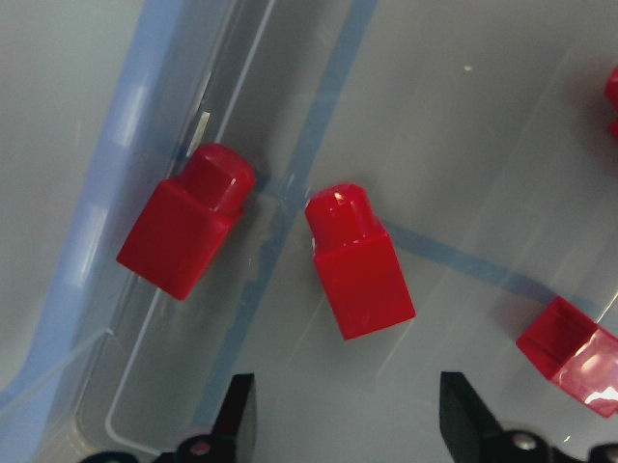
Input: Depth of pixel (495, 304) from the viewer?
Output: 216 mm
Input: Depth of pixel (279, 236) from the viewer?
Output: 207 mm
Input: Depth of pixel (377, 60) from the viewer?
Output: 187 mm
